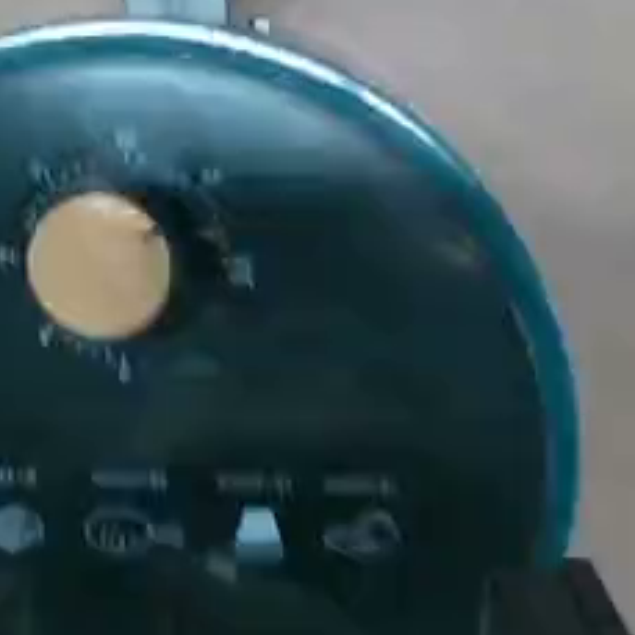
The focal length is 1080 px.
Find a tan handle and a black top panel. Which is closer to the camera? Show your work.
Tan handle: pixel (101, 267), depth: about 22.3 cm
Black top panel: pixel (128, 483), depth: about 25.0 cm
Depths: 22.3 < 25.0
Answer: tan handle
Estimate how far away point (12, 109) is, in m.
0.24
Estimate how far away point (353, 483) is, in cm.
25.1
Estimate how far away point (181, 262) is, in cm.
22.9
